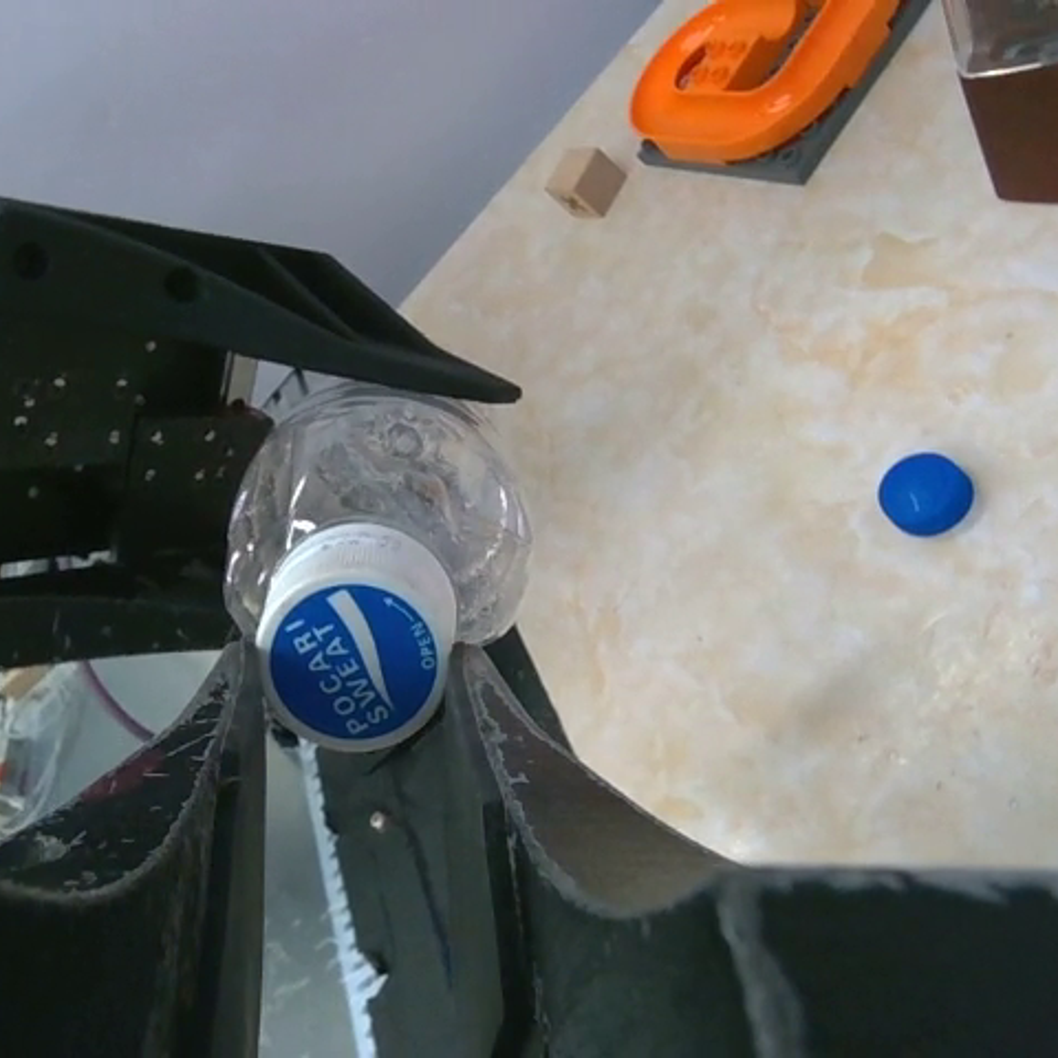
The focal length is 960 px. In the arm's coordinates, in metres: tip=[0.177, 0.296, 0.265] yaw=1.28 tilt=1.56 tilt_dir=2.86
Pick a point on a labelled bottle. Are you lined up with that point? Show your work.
Labelled bottle: at (380, 534)
Where the gripper would land, going straight down: (365, 667)
Error right in the image ≈ 0.009 m
Error up in the image ≈ 0.018 m
Image right, in the arm's axes = (cos(yaw), sin(yaw)) = (cos(1.28), sin(1.28)) = (0.287, 0.958)
Image up, in the arm's axes = (-sin(yaw), cos(yaw)) = (-0.958, 0.287)
Move = error right × image right + error up × image up = 0.009 × (0.287, 0.958) + 0.018 × (-0.958, 0.287) = (-0.015, 0.014) m
Goal = tip + move = (0.177, 0.296) + (-0.015, 0.014) = (0.162, 0.310) m
Length of the move = √((-0.015)² + 0.014²) = 0.021 m
Lined up (within 0.02 m)? 0.021 ≥ 0.02, so no
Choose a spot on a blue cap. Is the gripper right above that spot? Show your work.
Blue cap: at (924, 494)
Where the gripper would land, going straight down: (365, 667)
Error right in the image ≈ 0.049 m
Error up in the image ≈ 0.153 m
Image right, in the arm's axes = (cos(yaw), sin(yaw)) = (cos(1.28), sin(1.28)) = (0.287, 0.958)
Image up, in the arm's axes = (-sin(yaw), cos(yaw)) = (-0.958, 0.287)
Move = error right × image right + error up × image up = 0.049 × (0.287, 0.958) + 0.153 × (-0.958, 0.287) = (-0.133, 0.091) m
Goal = tip + move = (0.177, 0.296) + (-0.133, 0.091) = (0.044, 0.387) m
Length of the move = √((-0.133)² + 0.091²) = 0.161 m
Lined up (within 0.02 m)? 0.161 ≥ 0.02, so no
